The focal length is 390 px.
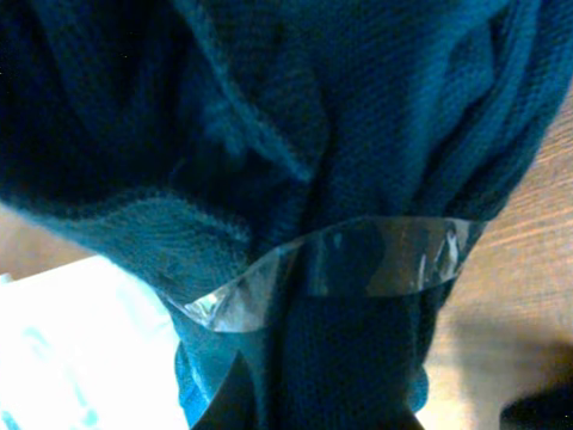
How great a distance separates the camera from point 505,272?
0.604 ft

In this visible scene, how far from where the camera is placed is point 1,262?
0.579 meters

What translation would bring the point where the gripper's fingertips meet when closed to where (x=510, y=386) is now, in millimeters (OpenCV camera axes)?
(117, 54, 105)

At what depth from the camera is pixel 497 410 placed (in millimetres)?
209

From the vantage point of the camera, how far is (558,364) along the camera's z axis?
7.24 inches

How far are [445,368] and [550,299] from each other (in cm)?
7.1

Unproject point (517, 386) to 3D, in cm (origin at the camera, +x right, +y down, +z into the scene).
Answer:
(11.9, 8.8, 19.8)

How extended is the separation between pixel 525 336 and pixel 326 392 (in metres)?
0.167

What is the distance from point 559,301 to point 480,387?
2.65 inches

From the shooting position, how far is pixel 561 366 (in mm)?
183

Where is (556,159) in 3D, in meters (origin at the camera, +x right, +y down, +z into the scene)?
(0.111, -0.023, 0.159)

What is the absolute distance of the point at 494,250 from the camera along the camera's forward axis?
7.21 inches

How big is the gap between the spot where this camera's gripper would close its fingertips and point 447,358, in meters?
0.157

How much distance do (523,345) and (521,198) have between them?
7.5 cm

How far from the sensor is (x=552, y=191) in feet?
0.536

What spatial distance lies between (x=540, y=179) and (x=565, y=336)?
0.075m

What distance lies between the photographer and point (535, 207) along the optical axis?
0.168m

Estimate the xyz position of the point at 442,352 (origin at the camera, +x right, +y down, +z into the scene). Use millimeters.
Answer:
(87, 77, 216)

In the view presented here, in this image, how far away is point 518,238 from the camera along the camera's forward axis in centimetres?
17.6
